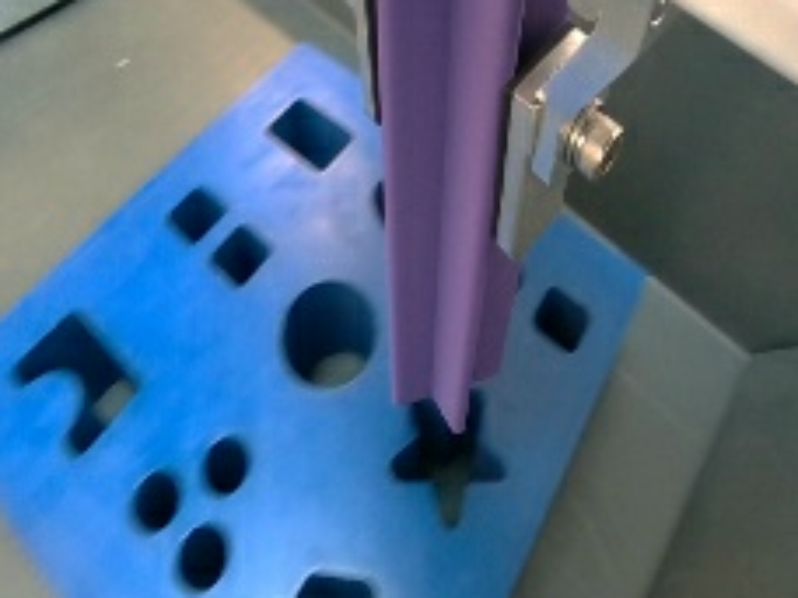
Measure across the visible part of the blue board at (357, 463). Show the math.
True size ≈ 22.9 cm
Edges: (60, 268), (519, 569)
Size in the image = √((519 - 60)² + (569 - 268)²) = 549 px
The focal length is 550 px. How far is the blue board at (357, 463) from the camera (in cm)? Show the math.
Depth = focal length · true size / size in the image = 550 · 22.9 / 549 = 22.9 cm
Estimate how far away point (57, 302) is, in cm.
24.7
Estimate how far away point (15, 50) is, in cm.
40.8
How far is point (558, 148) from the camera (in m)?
0.11
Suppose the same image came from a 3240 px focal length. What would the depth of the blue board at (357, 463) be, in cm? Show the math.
Depth = focal length · true size / size in the image = 3240 · 22.9 / 549 = 135.1 cm
